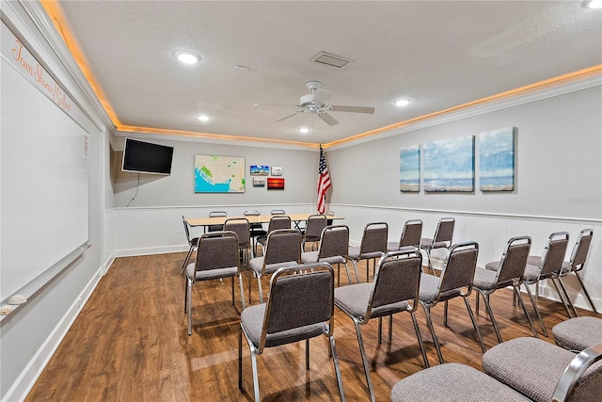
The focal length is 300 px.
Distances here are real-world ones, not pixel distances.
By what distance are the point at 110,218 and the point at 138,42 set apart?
363 cm

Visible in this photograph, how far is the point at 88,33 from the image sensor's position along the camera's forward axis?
7.77ft

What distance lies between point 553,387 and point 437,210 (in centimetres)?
398

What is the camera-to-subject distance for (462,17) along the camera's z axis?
2152 mm

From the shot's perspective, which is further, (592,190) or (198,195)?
(198,195)

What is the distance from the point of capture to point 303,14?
211 cm

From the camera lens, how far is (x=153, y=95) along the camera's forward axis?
385 cm

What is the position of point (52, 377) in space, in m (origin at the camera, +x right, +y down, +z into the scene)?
(-1.69, 1.20, 2.01)

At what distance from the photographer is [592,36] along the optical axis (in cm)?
243

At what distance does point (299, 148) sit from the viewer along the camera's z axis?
24.9ft

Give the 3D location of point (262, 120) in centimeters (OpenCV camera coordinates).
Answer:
(-67, -140, 520)

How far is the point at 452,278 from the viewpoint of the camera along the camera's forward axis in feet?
6.95

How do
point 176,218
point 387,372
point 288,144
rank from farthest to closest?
point 288,144
point 176,218
point 387,372

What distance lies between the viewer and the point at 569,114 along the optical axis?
3363 mm

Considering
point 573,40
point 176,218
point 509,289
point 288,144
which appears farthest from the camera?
point 288,144

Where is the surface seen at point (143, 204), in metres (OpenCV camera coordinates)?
(-3.16, 0.08, 5.94)

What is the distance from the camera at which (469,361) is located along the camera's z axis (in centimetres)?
220

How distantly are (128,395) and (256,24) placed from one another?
2672 millimetres

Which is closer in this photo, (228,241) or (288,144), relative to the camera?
(228,241)

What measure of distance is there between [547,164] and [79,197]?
207 inches

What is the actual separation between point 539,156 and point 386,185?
8.60 ft

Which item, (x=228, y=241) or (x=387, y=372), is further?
(x=228, y=241)

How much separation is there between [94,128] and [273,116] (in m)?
2.53
